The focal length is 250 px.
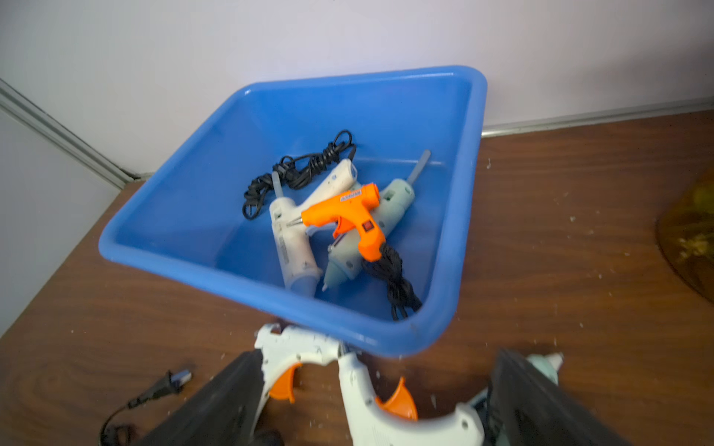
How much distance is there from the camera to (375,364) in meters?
0.265

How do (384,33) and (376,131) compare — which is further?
(376,131)

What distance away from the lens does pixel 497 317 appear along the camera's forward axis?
0.261 metres

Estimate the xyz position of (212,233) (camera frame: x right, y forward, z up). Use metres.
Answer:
(-0.245, 0.395, -0.014)

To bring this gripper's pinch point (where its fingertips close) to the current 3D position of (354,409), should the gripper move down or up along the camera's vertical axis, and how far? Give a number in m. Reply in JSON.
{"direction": "down", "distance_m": 0.104}

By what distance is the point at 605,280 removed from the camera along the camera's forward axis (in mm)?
256

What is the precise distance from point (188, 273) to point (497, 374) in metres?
0.246

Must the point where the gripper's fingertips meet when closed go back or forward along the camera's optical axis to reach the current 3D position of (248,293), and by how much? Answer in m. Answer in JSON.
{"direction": "forward", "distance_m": 0.104}

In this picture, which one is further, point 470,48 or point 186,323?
point 186,323

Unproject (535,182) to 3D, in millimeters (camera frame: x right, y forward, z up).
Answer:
(227, 340, 53)

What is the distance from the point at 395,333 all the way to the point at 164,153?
2.143 ft

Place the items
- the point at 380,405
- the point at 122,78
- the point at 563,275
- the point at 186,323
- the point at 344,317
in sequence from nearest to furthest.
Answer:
the point at 344,317 < the point at 380,405 < the point at 563,275 < the point at 186,323 < the point at 122,78

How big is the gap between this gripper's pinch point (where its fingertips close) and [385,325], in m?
0.063

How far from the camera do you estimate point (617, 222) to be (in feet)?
0.937

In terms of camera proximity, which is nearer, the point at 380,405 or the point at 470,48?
the point at 380,405

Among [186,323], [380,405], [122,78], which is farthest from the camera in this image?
[122,78]

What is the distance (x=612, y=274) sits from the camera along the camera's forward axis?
0.258 m

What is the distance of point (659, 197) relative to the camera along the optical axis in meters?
0.290

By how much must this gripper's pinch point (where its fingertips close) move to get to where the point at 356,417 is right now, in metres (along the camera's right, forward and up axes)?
(-0.016, 0.127, -0.109)

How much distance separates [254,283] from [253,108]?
321 mm

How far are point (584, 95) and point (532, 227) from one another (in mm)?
203

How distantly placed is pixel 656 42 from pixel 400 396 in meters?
0.464

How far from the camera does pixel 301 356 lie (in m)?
0.270

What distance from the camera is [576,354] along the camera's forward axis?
0.754 ft

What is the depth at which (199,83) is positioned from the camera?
41.3 centimetres

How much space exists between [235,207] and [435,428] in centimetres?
40.0

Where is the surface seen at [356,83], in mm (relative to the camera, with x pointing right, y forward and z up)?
(-15, 336, 177)
